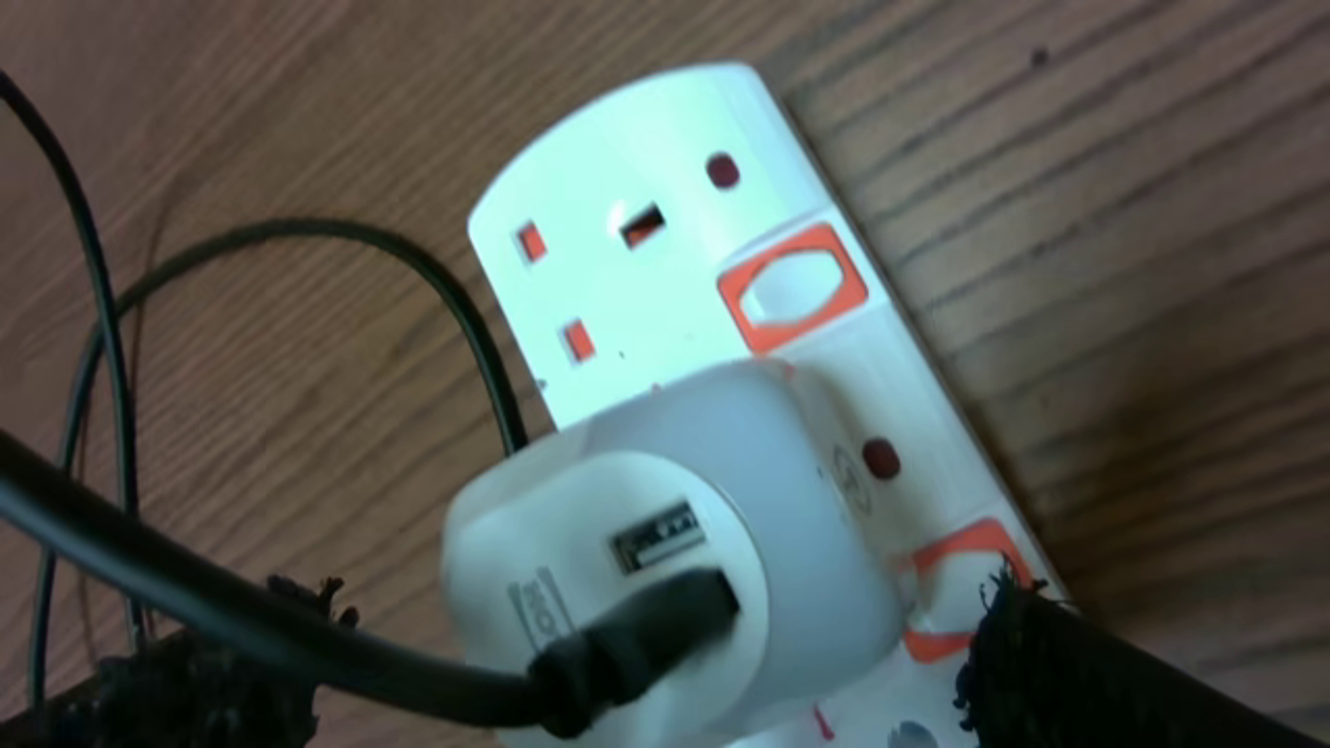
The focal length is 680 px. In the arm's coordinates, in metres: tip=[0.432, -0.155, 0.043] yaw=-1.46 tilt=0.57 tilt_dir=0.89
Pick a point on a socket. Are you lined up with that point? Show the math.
Socket: pixel (666, 208)
Spot straight below the gripper: (759, 529)
Gap right in the picture ≈ -0.010 m
Gap up in the picture ≈ 0.063 m
Picture right, in the arm's axes = (cos(yaw), sin(yaw)) = (cos(-1.46), sin(-1.46)) = (0.111, -0.994)
Picture up, in the arm's axes = (-sin(yaw), cos(yaw)) = (0.994, 0.111)
Move = gap right · picture right + gap up · picture up = -0.010 · (0.111, -0.994) + 0.063 · (0.994, 0.111) = (0.062, 0.017) m
Goal = tip + move = (0.432, -0.155) + (0.062, 0.017) = (0.494, -0.138) m
Distance to move = √(0.062² + 0.017²) = 0.064 m
Lined up (within 0.02 m)? 0.064 ≥ 0.02, so no
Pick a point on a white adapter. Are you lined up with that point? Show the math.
White adapter: pixel (666, 551)
Spot straight below the gripper: (759, 529)
Gap right in the picture ≈ 0.005 m, after correcting for the viewing angle (in raw pixels, the point is left of the landing spot)
Gap up in the picture ≈ 0.012 m, after correcting for the viewing angle (in raw pixels, the point is below the landing spot)
Picture right, in the arm's axes = (cos(yaw), sin(yaw)) = (cos(-1.46), sin(-1.46)) = (0.111, -0.994)
Picture up, in the arm's axes = (-sin(yaw), cos(yaw)) = (0.994, 0.111)
Move = gap right · picture right + gap up · picture up = 0.005 · (0.111, -0.994) + 0.012 · (0.994, 0.111) = (0.012, -0.004) m
Goal = tip + move = (0.432, -0.155) + (0.012, -0.004) = (0.444, -0.159) m
Distance to move = √(0.012² + (-0.004)²) = 0.013 m
Lined up (within 0.02 m)? 0.013 < 0.02, so yes
